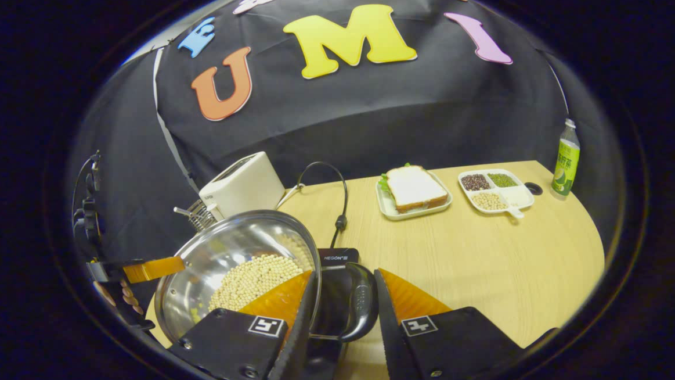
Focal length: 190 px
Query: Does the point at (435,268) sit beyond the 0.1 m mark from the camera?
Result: Yes
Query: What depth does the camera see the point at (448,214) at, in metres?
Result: Maybe 0.31 m.
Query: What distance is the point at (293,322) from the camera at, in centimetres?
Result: 7 cm.
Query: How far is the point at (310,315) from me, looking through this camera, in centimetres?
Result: The camera is 9 cm from the point at (310,315).
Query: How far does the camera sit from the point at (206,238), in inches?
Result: Roughly 9 in.
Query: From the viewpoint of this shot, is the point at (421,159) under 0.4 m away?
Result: No
